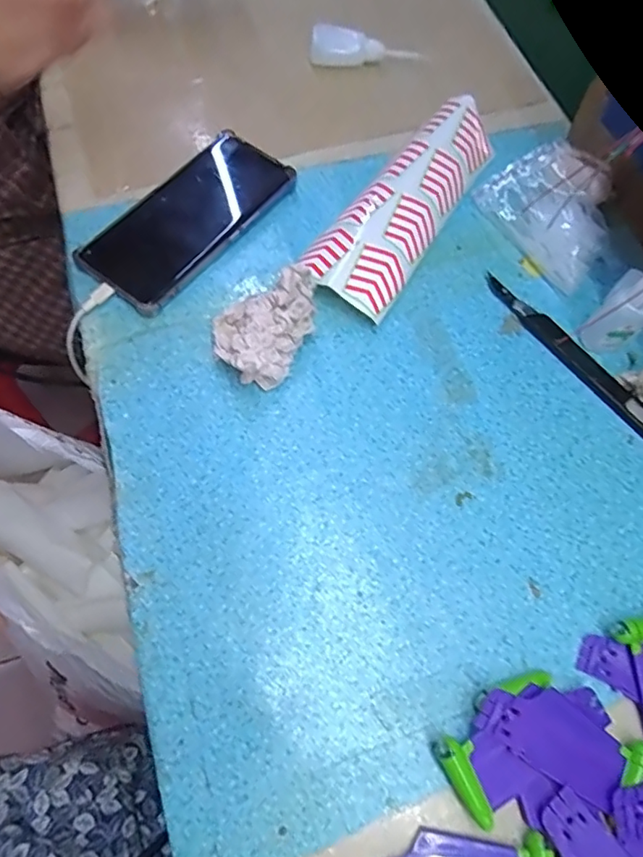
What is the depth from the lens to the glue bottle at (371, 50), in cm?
49.5
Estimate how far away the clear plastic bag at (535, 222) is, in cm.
42.6
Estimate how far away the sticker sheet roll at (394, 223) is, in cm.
42.3
